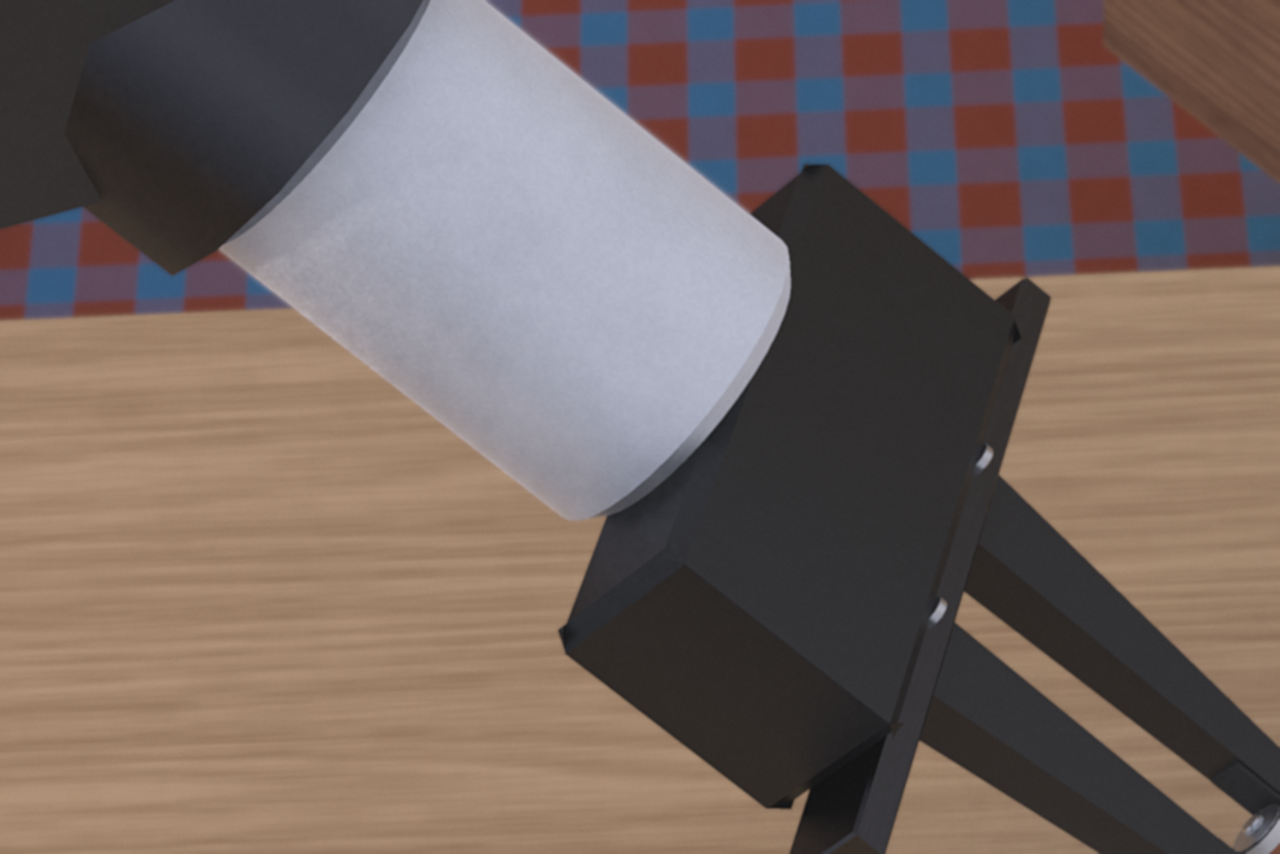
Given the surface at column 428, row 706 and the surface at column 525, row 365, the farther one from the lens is the surface at column 428, row 706.
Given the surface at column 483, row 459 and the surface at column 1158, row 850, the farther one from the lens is the surface at column 483, row 459.
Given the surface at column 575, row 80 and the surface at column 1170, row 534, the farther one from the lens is the surface at column 1170, row 534.
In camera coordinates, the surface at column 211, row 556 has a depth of 104.3 centimeters.
